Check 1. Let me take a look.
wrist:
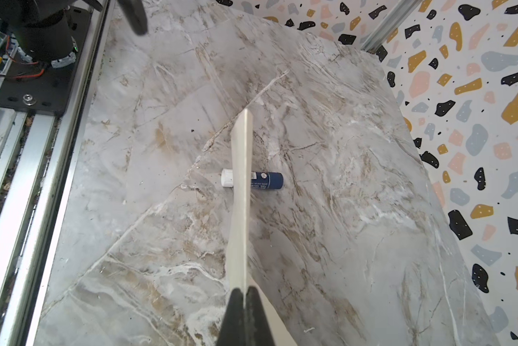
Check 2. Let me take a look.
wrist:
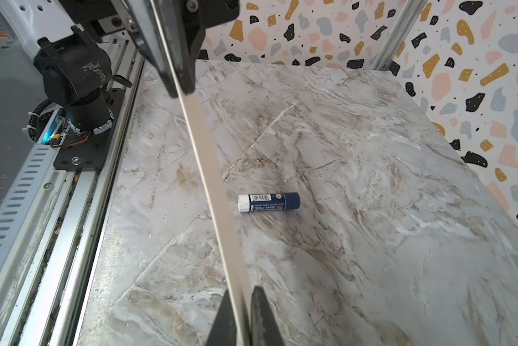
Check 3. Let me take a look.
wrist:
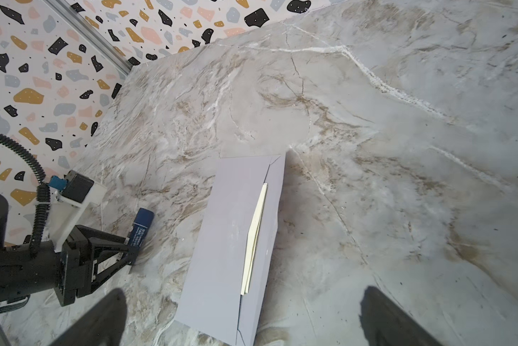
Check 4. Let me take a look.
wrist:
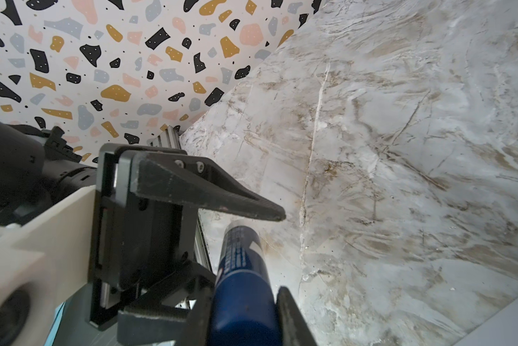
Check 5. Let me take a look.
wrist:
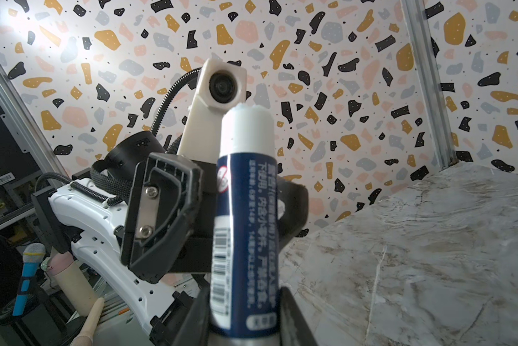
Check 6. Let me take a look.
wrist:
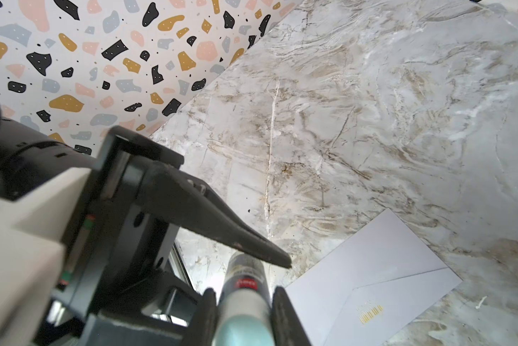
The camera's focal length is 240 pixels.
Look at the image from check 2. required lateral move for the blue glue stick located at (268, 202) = right
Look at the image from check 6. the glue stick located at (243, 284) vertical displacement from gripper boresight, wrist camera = 0.1 centimeters up
